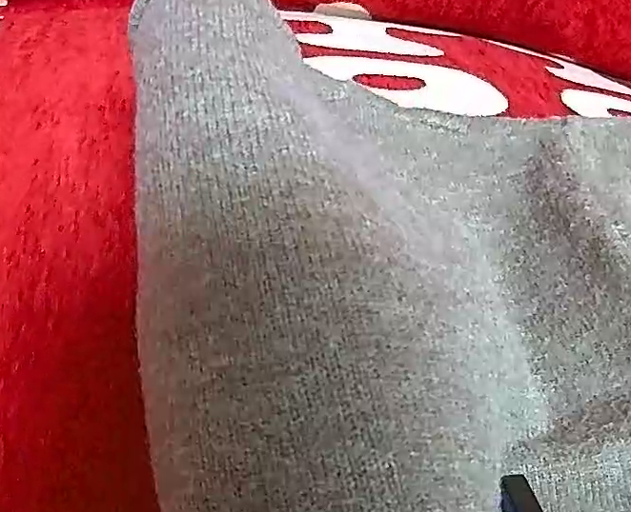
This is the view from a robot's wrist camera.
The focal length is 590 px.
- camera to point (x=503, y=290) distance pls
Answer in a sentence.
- The range from the camera to point (x=503, y=290) is 5.9 inches.
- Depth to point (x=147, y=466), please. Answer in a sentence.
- The distance between the lens and point (x=147, y=466) is 6.1 inches.
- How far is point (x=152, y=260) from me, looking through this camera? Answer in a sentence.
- The z-distance from the camera to point (x=152, y=260) is 4.2 inches.
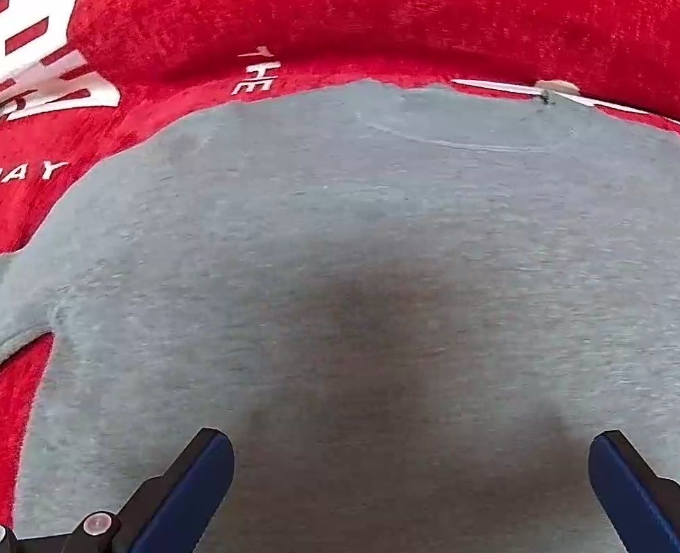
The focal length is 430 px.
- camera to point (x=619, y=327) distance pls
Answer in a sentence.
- The range from the camera to point (x=619, y=327) is 5.8 inches.
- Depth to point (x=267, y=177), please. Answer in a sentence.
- The distance between the lens and point (x=267, y=177) is 8.6 inches.
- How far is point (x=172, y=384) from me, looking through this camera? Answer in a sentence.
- The z-distance from the camera to point (x=172, y=384) is 5.9 inches.
